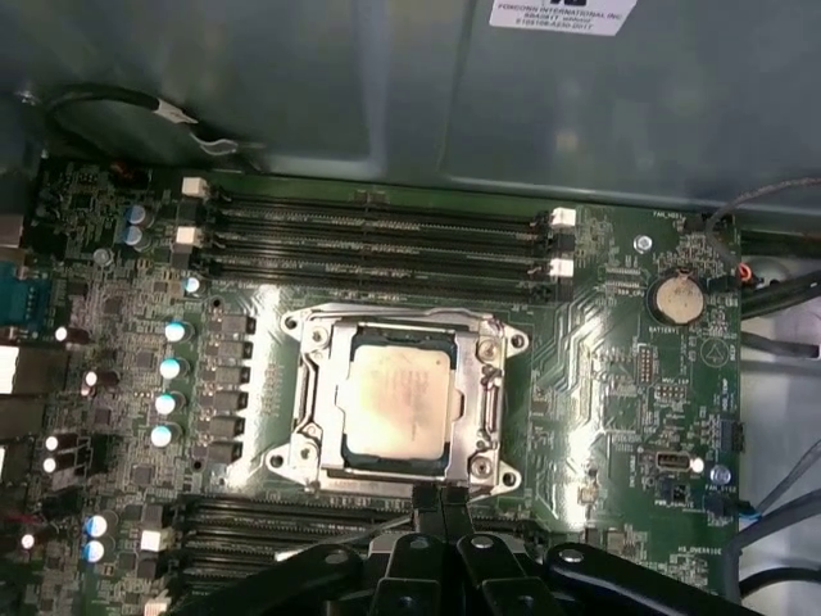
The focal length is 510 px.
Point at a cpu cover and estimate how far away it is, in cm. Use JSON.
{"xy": [486, 392], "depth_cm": 20.4}
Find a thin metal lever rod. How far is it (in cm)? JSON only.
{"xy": [353, 530], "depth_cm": 19.9}
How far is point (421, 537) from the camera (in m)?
0.113
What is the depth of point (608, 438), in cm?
20.9
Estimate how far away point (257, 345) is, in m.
0.209
